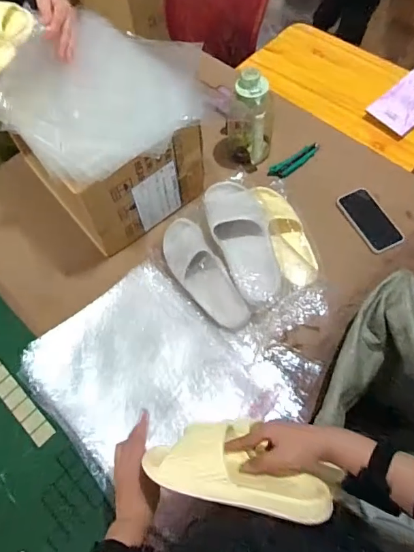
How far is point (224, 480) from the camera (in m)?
0.48
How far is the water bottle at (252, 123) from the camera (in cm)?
96.1
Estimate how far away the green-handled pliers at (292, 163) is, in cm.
101.5
